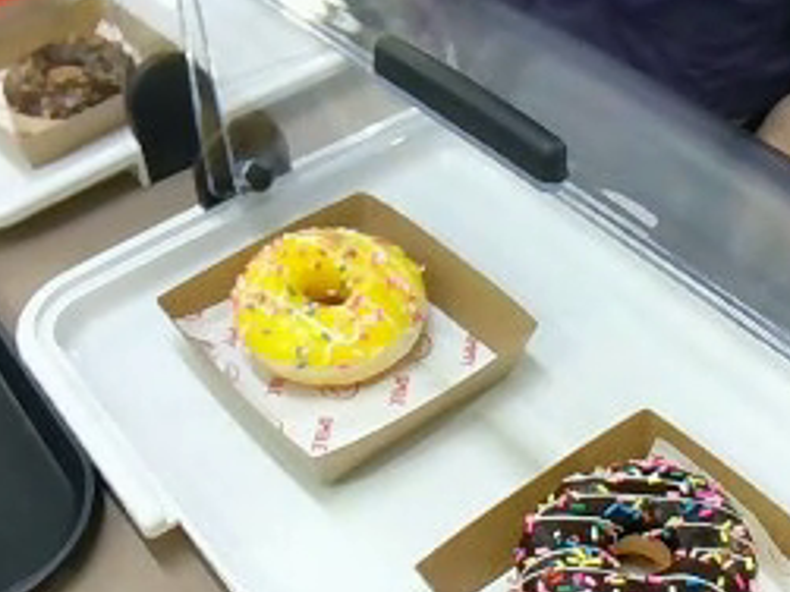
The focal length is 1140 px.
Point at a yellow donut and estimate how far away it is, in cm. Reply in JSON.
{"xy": [325, 303], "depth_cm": 53.2}
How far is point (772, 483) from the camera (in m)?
0.463
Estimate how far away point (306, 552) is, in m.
0.463
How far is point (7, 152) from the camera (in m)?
0.687
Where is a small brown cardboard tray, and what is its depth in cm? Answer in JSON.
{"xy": [479, 329], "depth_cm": 53.2}
